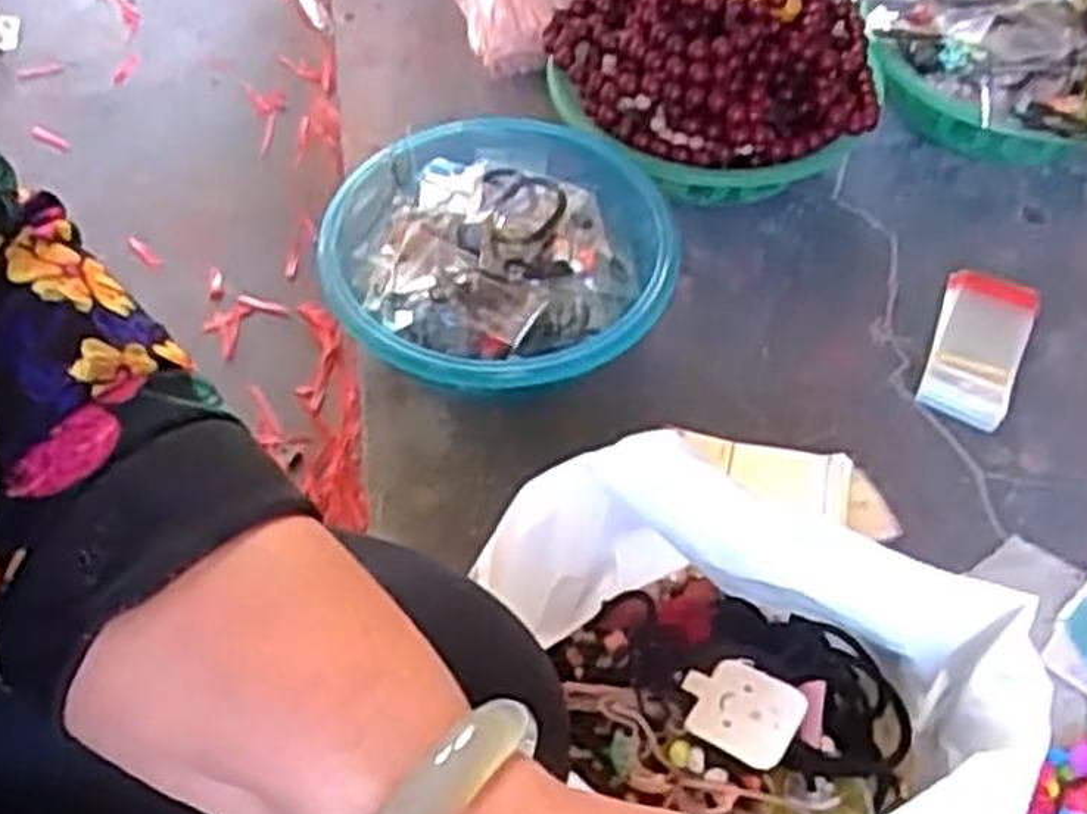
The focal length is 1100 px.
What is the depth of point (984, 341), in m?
0.721
